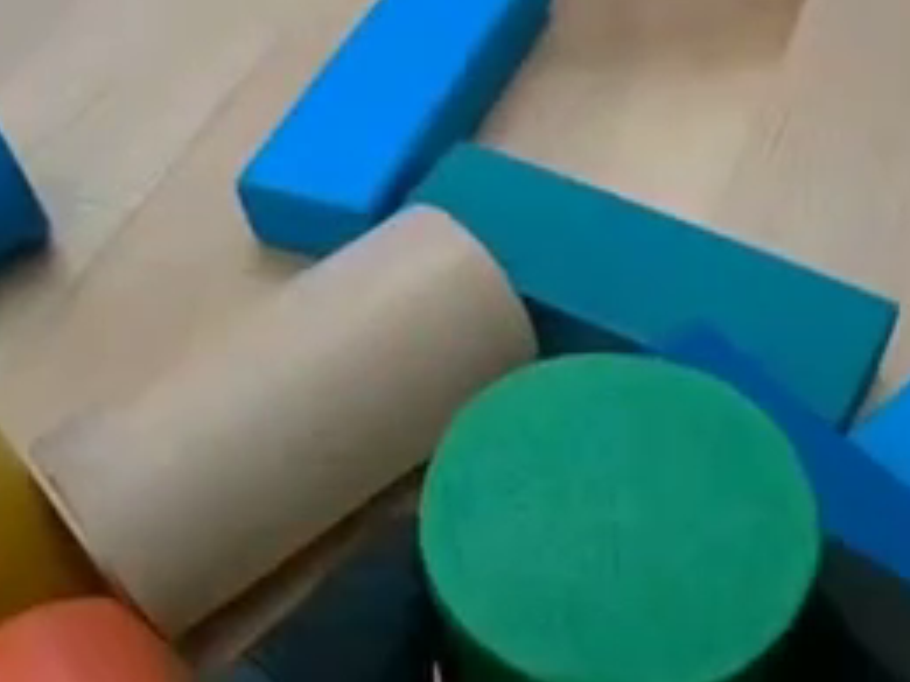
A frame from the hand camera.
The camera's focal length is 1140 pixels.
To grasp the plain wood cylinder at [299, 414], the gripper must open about 27 mm.
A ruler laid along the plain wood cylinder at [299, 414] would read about 62 mm.
